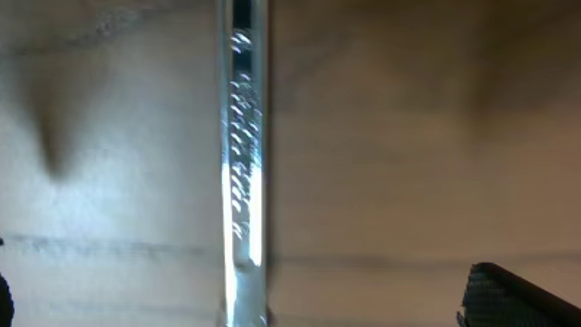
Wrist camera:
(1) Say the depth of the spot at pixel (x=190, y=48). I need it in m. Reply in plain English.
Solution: From where the picture was taken, the spot at pixel (x=190, y=48) is about 0.096 m away.
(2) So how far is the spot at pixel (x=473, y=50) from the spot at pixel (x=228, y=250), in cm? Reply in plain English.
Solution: The real-world distance between the spot at pixel (x=473, y=50) and the spot at pixel (x=228, y=250) is approximately 7.4 cm.
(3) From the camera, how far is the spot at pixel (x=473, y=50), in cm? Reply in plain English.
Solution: The depth of the spot at pixel (x=473, y=50) is 11.0 cm.
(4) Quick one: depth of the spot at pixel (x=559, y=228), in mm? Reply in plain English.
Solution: From the viewpoint of this photo, the spot at pixel (x=559, y=228) is 147 mm away.
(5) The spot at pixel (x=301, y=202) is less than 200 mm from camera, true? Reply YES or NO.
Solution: YES
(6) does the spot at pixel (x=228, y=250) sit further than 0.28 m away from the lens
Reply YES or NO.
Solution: NO
